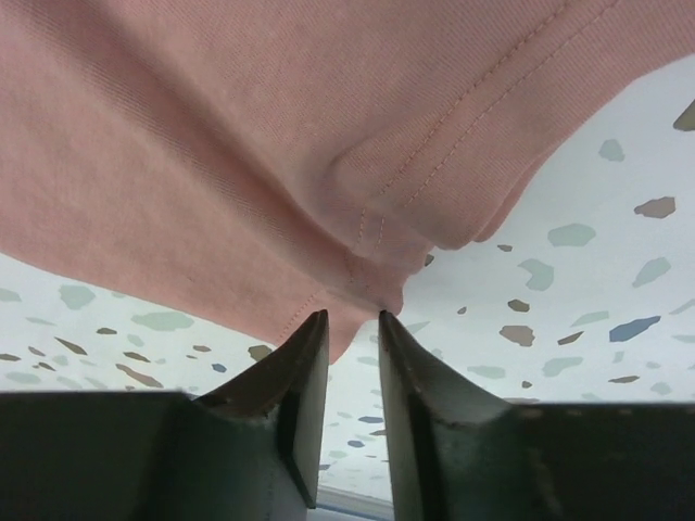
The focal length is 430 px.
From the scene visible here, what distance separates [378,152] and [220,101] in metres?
0.042

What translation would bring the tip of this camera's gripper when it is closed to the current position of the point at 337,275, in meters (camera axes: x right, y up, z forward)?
(-0.005, 0.015, 0.001)

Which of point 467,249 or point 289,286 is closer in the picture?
point 467,249

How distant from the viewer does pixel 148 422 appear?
33 mm

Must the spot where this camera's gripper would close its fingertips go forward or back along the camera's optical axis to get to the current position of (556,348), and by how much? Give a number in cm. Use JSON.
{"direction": "forward", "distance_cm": 3.9}

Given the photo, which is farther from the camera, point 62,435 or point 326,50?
point 326,50

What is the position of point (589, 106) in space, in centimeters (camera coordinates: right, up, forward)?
(5.4, 3.7, 9.8)

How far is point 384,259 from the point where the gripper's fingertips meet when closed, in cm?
2.3

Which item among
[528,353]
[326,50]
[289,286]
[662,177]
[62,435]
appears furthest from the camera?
[528,353]

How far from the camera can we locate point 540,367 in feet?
0.666

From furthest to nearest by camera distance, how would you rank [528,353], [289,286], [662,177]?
[528,353] → [289,286] → [662,177]

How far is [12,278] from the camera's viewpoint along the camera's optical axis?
0.169m

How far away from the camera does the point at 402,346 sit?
10.6 centimetres

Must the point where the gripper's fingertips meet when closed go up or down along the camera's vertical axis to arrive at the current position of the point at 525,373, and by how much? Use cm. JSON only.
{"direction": "down", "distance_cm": 3.5}

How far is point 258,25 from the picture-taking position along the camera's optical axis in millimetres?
91

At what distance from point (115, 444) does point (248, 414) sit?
0.033 metres

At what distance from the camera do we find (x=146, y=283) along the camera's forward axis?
171mm

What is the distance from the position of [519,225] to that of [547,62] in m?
0.052

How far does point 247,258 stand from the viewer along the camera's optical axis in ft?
0.512

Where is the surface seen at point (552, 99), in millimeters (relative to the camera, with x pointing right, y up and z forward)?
(45, 39, 98)

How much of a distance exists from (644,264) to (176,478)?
0.509 ft

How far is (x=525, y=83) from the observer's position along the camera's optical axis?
9.6 centimetres

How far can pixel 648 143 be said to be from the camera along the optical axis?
0.351 ft

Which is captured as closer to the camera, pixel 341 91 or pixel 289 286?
pixel 341 91

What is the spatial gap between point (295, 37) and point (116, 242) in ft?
0.345

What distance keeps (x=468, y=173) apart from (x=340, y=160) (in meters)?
0.035

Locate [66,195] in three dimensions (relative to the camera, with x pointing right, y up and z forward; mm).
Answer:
(-94, 23, 137)
